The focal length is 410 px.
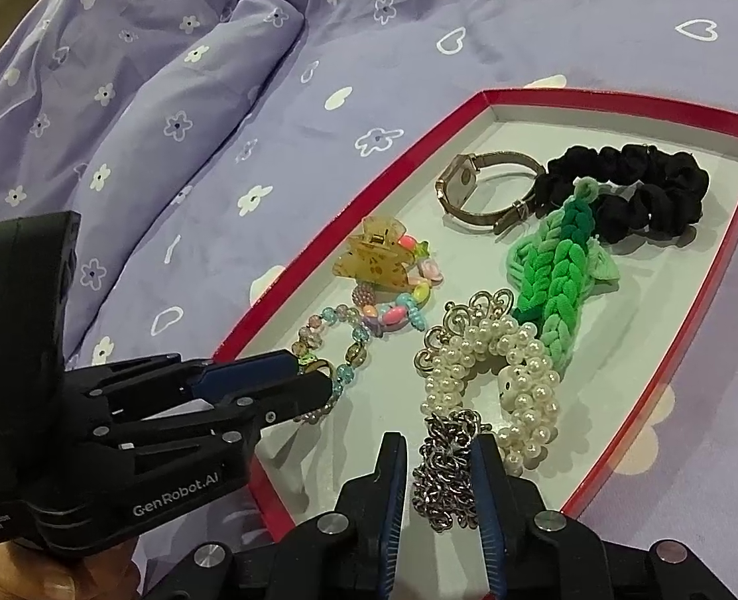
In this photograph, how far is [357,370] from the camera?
0.669ft

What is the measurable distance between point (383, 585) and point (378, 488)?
0.03 meters

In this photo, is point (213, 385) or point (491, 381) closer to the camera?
point (491, 381)

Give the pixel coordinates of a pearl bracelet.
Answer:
(522, 389)

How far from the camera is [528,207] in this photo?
0.658 ft

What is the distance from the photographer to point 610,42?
23.3 cm

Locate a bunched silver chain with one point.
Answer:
(445, 482)

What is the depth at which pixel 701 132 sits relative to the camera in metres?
0.15

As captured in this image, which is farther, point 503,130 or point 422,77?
point 422,77

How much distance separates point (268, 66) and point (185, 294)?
440 mm

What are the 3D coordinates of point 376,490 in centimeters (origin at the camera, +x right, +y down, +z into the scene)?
(0.1, 4.5, 9.0)

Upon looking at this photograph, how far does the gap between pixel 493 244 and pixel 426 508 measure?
13.5 cm

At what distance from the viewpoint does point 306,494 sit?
0.565 feet

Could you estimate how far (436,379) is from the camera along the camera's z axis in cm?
15.7

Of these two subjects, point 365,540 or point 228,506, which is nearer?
point 365,540

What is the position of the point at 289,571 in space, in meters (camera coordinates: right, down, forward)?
(-0.016, 0.048, 0.061)

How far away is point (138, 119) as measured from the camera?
0.52 meters

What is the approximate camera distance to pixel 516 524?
7.2 centimetres

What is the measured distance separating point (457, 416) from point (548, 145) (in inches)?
7.59
